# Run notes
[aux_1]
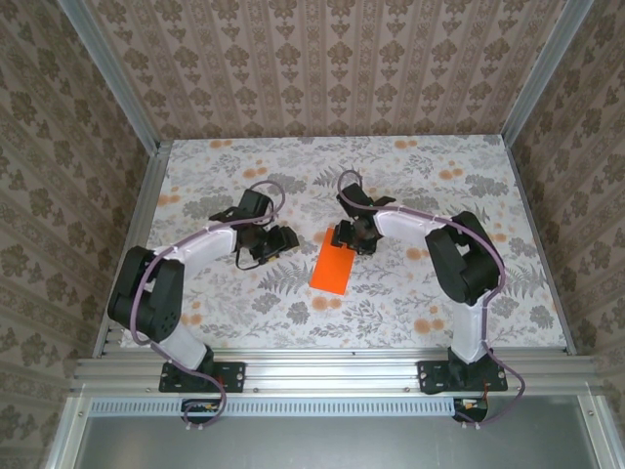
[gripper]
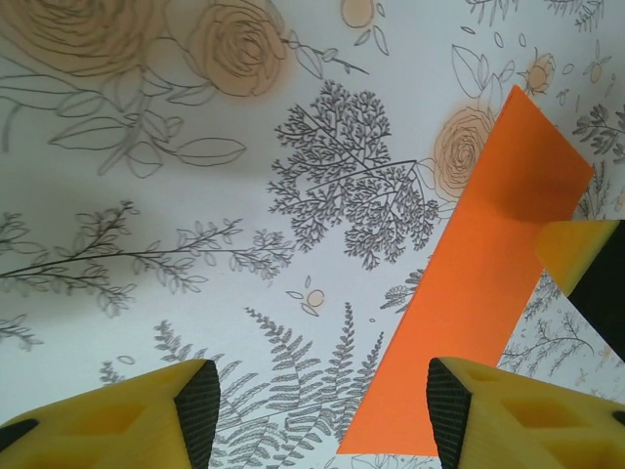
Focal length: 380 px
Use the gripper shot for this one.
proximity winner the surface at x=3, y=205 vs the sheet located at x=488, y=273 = the surface at x=3, y=205
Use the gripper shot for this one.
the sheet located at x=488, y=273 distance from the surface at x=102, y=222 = 18.0 cm
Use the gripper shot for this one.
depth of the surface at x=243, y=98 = 11.4 cm
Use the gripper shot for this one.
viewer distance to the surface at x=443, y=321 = 19.3 cm
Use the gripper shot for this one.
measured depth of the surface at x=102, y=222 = 10.5 cm
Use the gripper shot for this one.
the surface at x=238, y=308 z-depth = 13.3 cm
